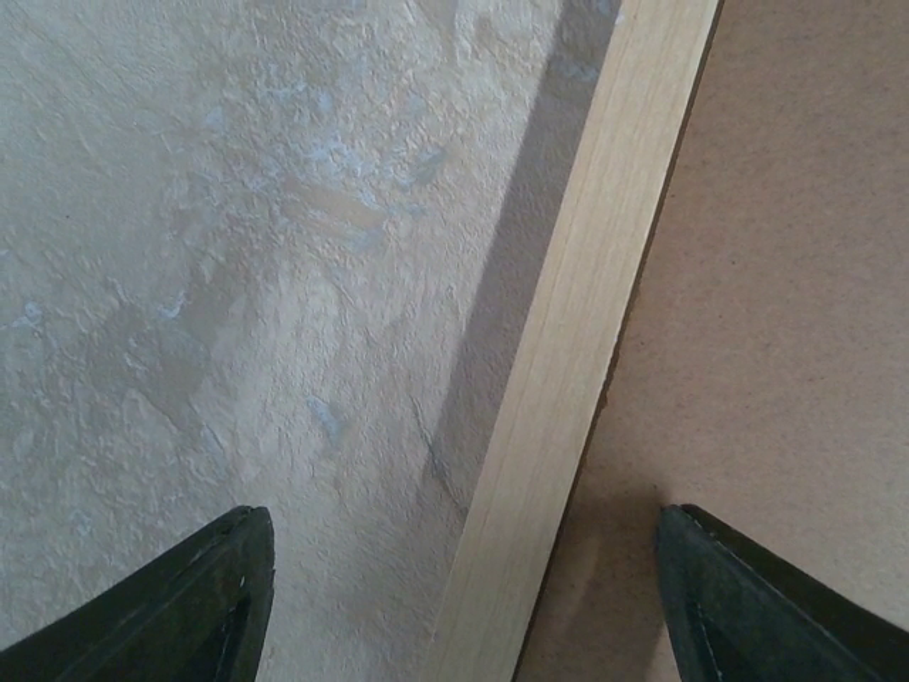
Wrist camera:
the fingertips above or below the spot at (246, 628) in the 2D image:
above
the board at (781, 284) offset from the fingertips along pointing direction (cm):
2.4
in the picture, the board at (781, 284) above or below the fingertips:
above
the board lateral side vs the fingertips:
right
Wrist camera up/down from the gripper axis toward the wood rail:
up
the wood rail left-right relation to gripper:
right
